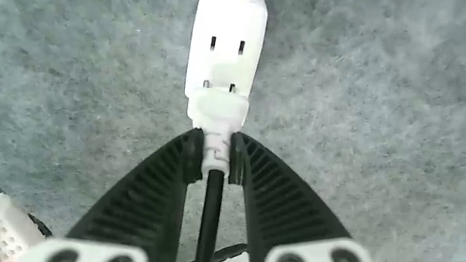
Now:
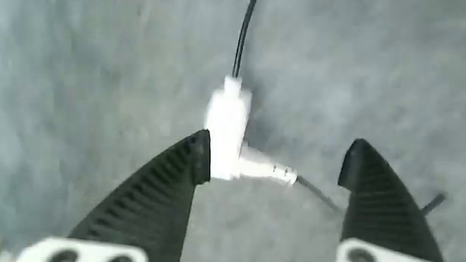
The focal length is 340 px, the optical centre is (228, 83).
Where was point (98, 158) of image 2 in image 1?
[97, 100]
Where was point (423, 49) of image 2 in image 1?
out of view
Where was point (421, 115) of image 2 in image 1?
out of view
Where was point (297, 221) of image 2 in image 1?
[343, 164]
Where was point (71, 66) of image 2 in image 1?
out of view
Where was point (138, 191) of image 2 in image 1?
on the gripper
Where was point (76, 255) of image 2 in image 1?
on the gripper
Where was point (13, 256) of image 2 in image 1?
[12, 206]
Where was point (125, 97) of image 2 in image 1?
[123, 22]
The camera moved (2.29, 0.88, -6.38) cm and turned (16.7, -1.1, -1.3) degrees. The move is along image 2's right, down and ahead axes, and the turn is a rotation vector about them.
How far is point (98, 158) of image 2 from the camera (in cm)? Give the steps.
Match in image 1: (97, 100)
Lens distortion: small
Without the rotation = (97, 100) rotated by (-16.7, 1.1, 1.3) degrees = (96, 200)
Disparity in y = 200 - 158 = 42 px
Pixels from centre = 200 - 83 = 117 px
Depth = (focal length * move down - pixels from centre * move ahead) / disparity = (340 * 0.88 - 117 * (-6.38)) / 42 = (299.2 - (-746.46)) / 42 = 1045.66 / 42 = 24.9 cm
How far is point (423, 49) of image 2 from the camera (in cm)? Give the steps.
Match in image 1: out of view, so can't triangulate
Depth by eye ~ 21.0 cm
